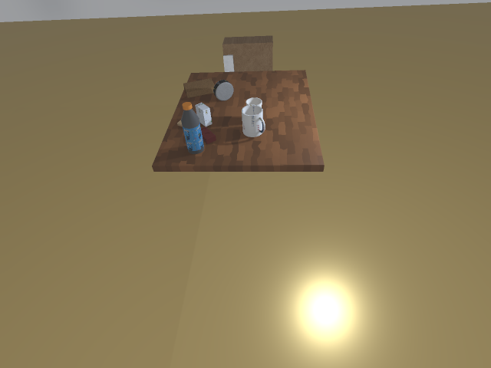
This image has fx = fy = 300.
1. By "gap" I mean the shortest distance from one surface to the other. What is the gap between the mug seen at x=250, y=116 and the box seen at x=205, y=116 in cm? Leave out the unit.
13.6
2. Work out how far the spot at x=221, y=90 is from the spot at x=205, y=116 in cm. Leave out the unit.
19.6
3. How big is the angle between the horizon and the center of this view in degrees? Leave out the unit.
44
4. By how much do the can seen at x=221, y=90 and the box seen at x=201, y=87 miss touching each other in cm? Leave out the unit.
6.1
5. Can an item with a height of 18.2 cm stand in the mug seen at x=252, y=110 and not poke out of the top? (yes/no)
No
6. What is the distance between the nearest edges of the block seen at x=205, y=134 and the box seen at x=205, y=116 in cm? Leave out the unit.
2.9
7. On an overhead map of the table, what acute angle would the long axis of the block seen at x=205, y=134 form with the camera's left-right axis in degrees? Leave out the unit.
55
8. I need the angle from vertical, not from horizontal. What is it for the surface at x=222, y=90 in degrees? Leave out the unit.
1
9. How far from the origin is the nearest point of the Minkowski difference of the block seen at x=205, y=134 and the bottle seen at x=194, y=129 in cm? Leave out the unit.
1.6
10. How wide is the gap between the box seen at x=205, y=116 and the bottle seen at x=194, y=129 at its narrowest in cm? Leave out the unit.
11.2
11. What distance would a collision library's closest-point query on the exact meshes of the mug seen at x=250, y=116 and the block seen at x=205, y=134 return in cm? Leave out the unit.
10.8
